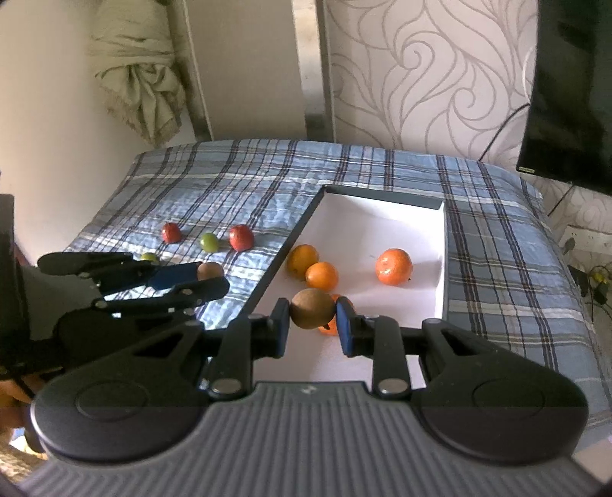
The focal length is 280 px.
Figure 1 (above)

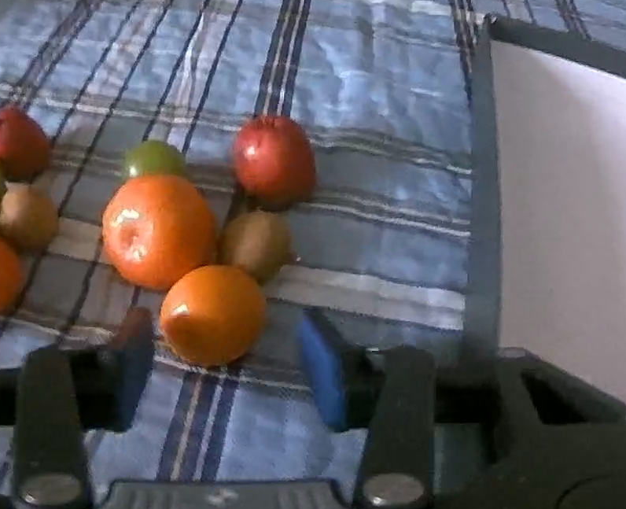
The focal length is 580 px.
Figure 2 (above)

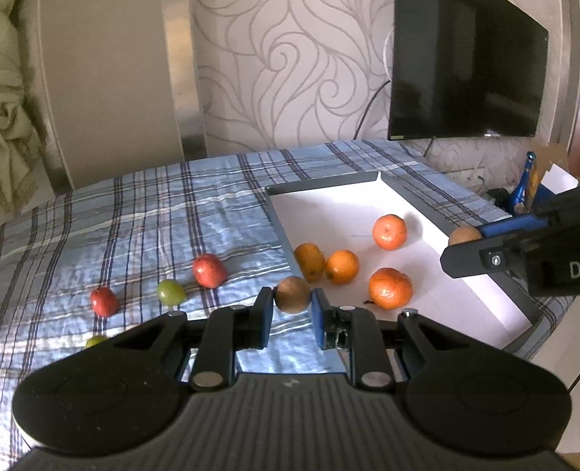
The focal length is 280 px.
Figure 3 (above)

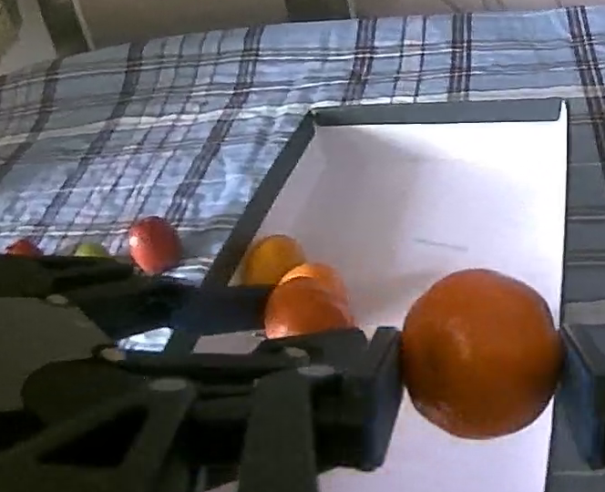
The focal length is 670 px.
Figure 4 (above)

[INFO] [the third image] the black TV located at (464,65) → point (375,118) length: 33.9 cm
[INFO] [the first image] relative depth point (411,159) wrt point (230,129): -19.7 cm
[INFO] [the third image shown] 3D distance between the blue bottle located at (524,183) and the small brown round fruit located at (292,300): 129.9 cm
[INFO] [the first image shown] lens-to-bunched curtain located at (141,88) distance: 54.8 cm
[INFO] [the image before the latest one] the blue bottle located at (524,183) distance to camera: 91.2 cm
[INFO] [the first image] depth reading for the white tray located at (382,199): 37.7 cm
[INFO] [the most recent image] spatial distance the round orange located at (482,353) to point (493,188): 28.7 cm
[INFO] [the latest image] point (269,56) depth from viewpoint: 59.7 cm
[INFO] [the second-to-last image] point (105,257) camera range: 32.0 cm
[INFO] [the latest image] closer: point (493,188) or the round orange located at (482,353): the round orange located at (482,353)
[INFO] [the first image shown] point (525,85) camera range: 43.7 cm
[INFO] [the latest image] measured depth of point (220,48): 61.8 cm
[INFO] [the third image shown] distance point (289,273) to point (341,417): 24.7 cm
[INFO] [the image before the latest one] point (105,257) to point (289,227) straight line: 24.8 cm
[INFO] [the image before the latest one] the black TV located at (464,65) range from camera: 60.4 cm
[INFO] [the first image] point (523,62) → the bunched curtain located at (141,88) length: 90.8 cm
